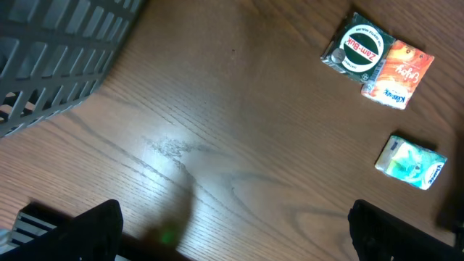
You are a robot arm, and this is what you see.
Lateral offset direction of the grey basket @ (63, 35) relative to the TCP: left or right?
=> Left, judging by the image.
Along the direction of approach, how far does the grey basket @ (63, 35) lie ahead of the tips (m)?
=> About 0.108 m, forward only.
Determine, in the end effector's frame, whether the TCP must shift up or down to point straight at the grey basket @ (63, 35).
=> It's up.
